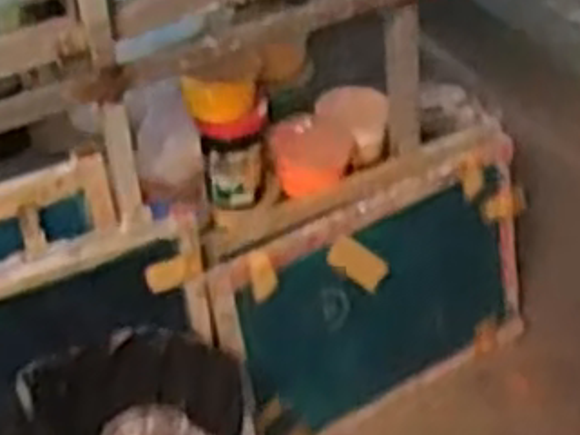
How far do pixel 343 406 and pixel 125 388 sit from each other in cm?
41.2

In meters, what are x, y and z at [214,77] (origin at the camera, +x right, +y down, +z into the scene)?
(-0.106, -0.198, 1.632)

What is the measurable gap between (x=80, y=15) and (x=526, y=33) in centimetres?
153.4

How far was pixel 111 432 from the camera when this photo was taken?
1.661 metres

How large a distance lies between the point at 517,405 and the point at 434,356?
0.515 feet

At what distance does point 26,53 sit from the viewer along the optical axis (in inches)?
58.62

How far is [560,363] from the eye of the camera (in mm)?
1991

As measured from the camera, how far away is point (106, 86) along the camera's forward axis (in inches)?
59.70

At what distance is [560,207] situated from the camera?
2.233 meters

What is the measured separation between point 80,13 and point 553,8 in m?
1.657

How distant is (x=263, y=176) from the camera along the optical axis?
1.824 m

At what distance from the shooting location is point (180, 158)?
6.381 ft

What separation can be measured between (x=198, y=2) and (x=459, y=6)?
1.408m

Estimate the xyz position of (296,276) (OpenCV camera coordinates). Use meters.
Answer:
(0.010, 0.087, 1.750)

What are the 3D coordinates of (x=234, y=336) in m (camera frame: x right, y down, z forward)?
(-0.081, 0.173, 1.740)

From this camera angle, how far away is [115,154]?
1.585 meters

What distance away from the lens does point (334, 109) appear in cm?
182.0
